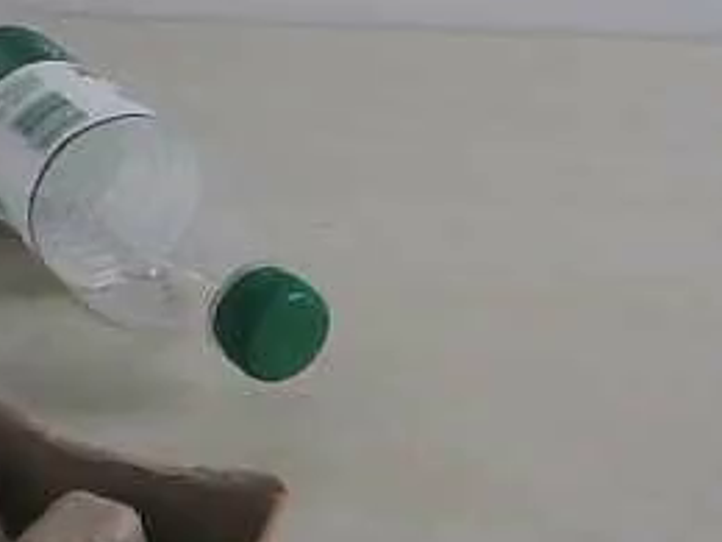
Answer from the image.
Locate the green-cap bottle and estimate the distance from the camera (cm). x=101, y=190, 46.4 cm
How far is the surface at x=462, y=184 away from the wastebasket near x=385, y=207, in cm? not in the image
